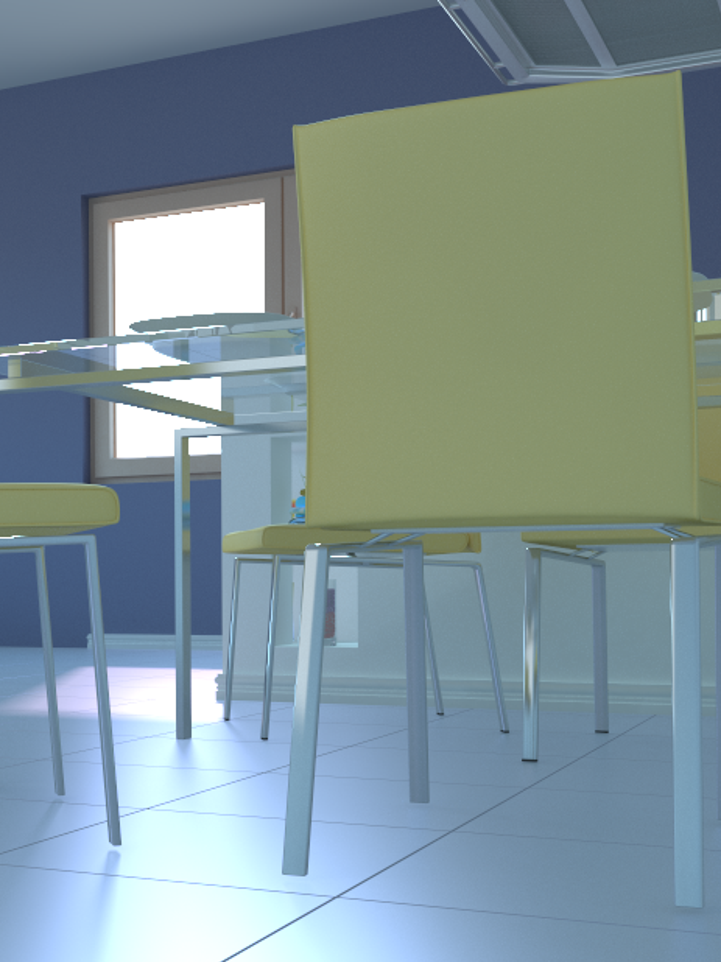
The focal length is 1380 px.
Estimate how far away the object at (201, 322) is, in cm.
182.1
